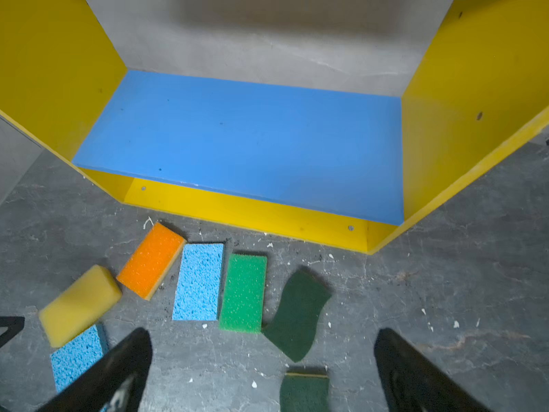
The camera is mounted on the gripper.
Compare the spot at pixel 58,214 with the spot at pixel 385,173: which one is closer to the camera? the spot at pixel 385,173
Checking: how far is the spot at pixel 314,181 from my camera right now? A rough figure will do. ~32 centimeters
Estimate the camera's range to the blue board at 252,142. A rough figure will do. ~35 centimeters
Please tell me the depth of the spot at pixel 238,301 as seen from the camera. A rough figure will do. ~38 centimeters
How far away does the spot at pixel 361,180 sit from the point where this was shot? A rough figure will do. ~31 centimeters
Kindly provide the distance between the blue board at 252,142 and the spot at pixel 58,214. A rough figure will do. ~46 centimeters
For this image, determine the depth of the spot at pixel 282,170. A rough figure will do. ~33 centimeters
